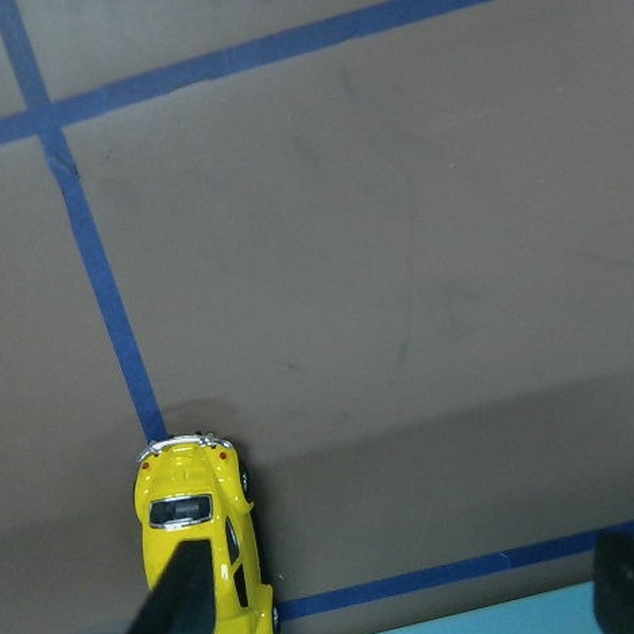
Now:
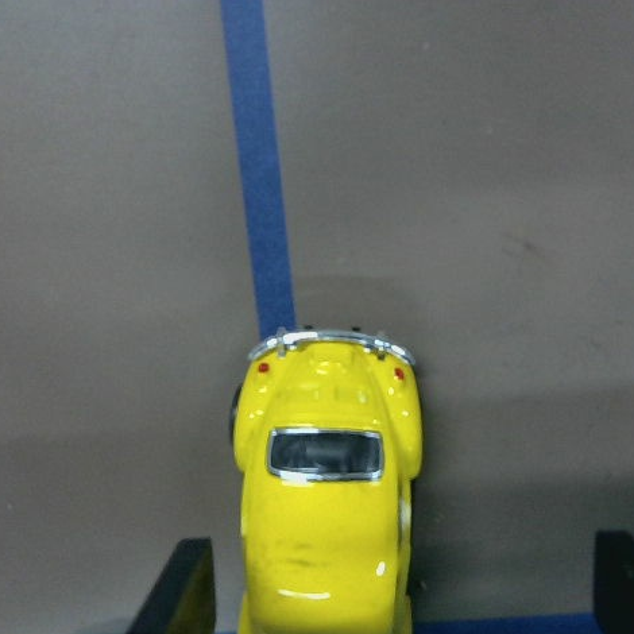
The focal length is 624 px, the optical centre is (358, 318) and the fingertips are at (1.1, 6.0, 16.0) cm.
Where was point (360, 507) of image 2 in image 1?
[203, 538]
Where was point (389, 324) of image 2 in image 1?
[219, 425]
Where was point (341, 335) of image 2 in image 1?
[188, 438]
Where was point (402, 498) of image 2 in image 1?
[232, 527]
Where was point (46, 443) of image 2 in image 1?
[32, 528]
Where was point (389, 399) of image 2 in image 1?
[217, 472]
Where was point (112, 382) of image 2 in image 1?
[63, 487]
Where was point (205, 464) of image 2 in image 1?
[123, 528]
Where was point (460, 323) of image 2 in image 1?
[262, 416]
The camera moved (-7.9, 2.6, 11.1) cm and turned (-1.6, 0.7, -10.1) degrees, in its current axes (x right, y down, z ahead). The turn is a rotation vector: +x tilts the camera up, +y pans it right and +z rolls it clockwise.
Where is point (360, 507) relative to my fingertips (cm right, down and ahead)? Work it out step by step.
Same point in image 1: (203, 538)
Lens distortion: small
Corrected for the turn = (203, 538) rotated by (1.6, -0.7, 10.1) degrees = (162, 488)
Shift in x = 162 - 360 = -198 px
Pixels from centre = 162 - 358 = -196 px
Depth = (focal length × move right - pixels from centre × move ahead) / shift = (624 × (-7.9) - (-196) × 11.1) / (-198) = (-4929.6 - (-2175.6)) / (-198) = -2754 / (-198) = 13.9 cm
Right of the camera = (x - centre x) × depth / focal length = (360 - 358) × 13.9 / 624 = 0.0 cm
Down from the camera = (y - centre y) × depth / focal length = (507 - 318) × 13.9 / 624 = 4.2 cm
Offset = (right, down, depth) - fingertips = (0.0, 4.2, 13.9) - (1.1, 6.0, 16.0) = (-1.1, -1.8, -2.1) cm
Between the fingers? no
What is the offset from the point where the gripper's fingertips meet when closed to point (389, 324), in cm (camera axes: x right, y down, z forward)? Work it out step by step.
Same point in image 1: (219, 425)
Lens distortion: small
Corrected for the turn = (219, 425) rotated by (1.6, -0.7, 10.1) degrees = (196, 381)
Shift in x = 196 - 389 = -193 px
Pixels from centre = 196 - 358 = -162 px
Depth = (focal length × move right - pixels from centre × move ahead) / shift = (624 × (-7.9) - (-162) × 11.1) / (-193) = (-4929.6 - (-1798.2)) / (-193) = -3131.4 / (-193) = 16.2 cm
Right of the camera = (x - centre x) × depth / focal length = (389 - 358) × 16.2 / 624 = 0.8 cm
Down from the camera = (y - centre y) × depth / focal length = (324 - 318) × 16.2 / 624 = 0.2 cm
Offset = (right, down, depth) - fingertips = (0.8, 0.2, 16.2) - (1.1, 6.0, 16.0) = (-0.3, -5.8, 0.2) cm
Between the fingers? no
